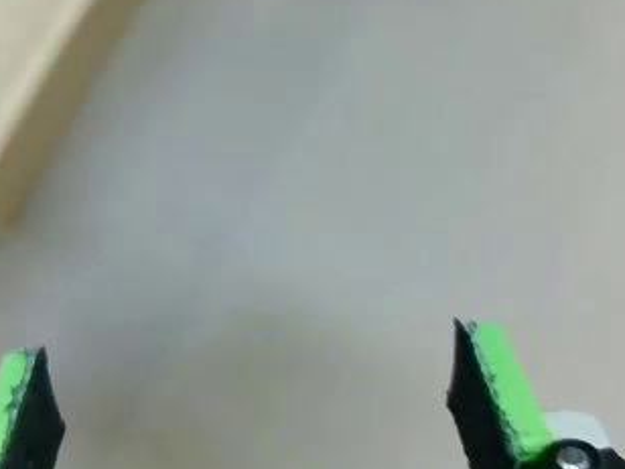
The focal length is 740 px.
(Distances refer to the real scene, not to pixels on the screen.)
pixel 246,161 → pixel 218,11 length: 0.065 metres
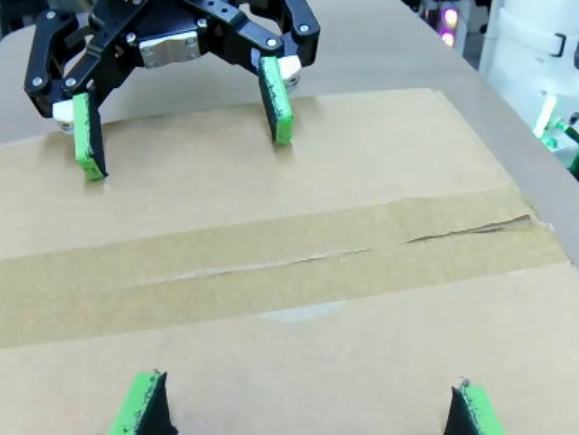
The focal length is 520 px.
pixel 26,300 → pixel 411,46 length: 0.532 metres
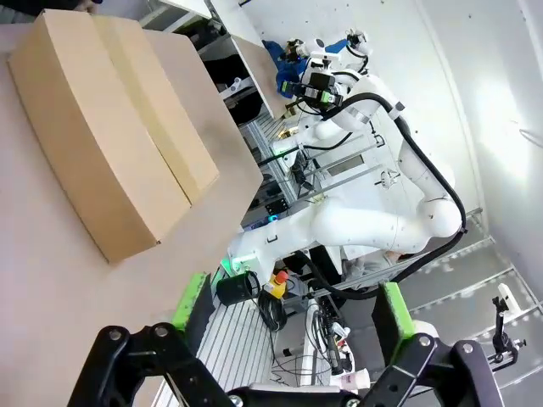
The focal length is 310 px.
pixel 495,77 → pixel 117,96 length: 2.796 metres
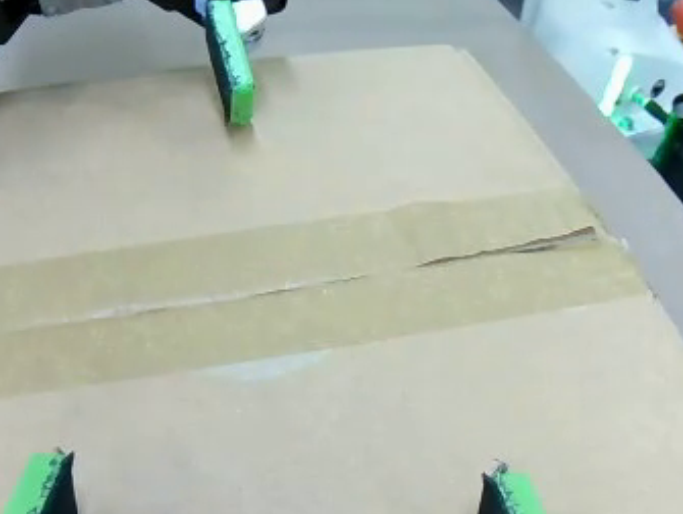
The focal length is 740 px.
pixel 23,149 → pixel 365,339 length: 0.135 metres
